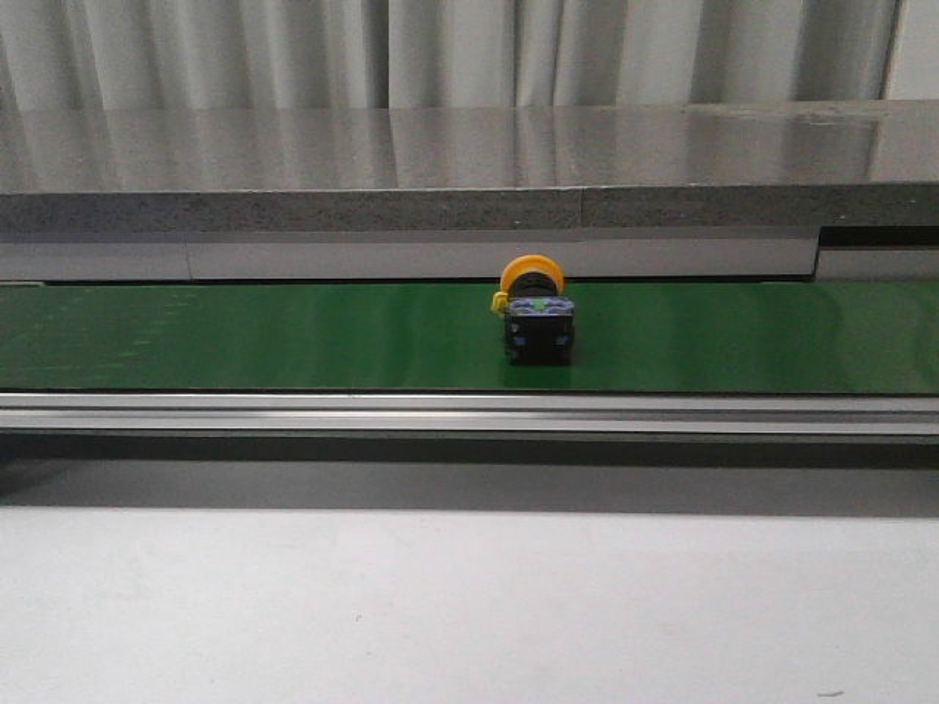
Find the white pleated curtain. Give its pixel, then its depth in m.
(57, 56), 1.261 m
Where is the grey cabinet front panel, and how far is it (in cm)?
(907, 254), 67.1 cm
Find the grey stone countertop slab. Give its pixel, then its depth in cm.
(150, 170), 131.5 cm
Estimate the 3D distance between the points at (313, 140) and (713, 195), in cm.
83.8
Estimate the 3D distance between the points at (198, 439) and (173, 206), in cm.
30.6
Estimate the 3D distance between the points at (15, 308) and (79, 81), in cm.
104.3
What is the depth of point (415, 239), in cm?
68.6
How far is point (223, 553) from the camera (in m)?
0.352
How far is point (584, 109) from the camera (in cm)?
122.2
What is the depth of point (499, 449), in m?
0.430
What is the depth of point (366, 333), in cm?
42.2
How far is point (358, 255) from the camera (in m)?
0.692
